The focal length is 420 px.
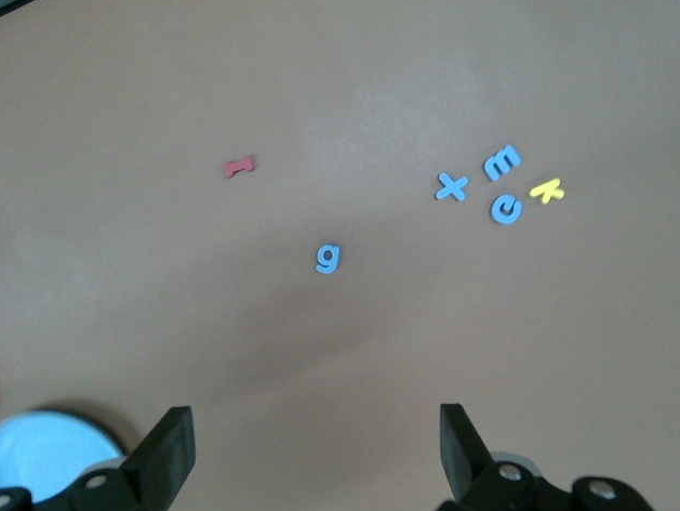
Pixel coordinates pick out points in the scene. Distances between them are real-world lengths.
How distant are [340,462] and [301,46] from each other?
0.50m

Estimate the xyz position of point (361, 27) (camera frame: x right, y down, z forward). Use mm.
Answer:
(23, -243, 445)

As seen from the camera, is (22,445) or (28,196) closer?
(28,196)

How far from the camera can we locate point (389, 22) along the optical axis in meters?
0.44

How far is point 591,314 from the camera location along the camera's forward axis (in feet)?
1.60

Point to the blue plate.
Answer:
[45,442]

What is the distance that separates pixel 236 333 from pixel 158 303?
0.328ft

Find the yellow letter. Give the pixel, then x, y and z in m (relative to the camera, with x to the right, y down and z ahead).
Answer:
(546, 192), at (0.231, -0.071, 0.463)

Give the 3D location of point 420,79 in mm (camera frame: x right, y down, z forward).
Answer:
(87, -191, 452)

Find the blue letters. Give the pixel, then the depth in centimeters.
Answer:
(451,187), 46.4 centimeters

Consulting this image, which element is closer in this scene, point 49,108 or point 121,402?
point 49,108

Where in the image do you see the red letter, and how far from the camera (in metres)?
(239, 167), 0.471 metres

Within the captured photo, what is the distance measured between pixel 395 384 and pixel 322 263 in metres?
0.17

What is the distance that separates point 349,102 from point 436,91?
0.311 feet

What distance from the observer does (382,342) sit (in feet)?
1.65

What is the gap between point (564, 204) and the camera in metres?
0.47

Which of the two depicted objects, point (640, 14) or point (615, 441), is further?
point (615, 441)

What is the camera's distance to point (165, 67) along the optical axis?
1.505 feet

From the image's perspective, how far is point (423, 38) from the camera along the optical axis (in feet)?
1.46

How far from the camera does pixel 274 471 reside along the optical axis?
1.759ft

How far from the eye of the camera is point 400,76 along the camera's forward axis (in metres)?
0.45
